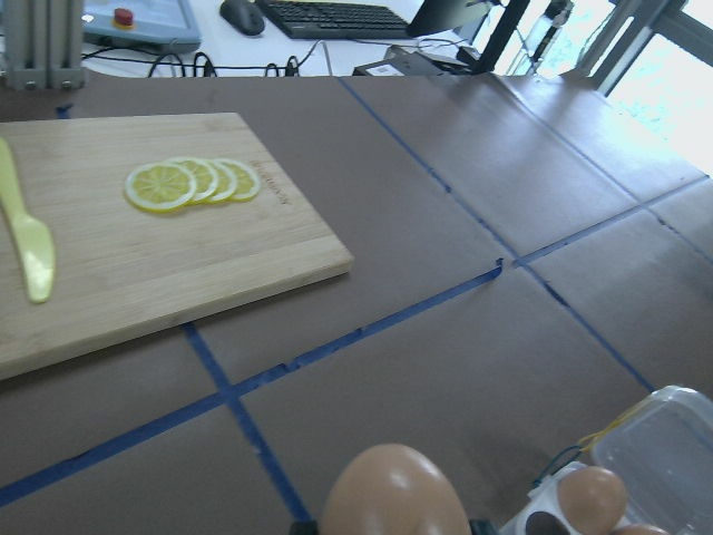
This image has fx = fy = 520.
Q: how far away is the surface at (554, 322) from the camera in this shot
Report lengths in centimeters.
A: I'd estimate 52.8 centimeters.
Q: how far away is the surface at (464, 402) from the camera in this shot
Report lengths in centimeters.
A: I'd estimate 42.1 centimeters.
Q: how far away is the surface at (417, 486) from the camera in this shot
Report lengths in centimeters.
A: I'd estimate 15.2 centimeters.
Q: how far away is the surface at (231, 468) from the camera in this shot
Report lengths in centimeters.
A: I'd estimate 32.3 centimeters.
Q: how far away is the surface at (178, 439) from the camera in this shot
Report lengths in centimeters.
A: I'd estimate 32.3 centimeters.
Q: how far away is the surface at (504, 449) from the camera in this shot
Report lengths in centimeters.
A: I'd estimate 40.6 centimeters.
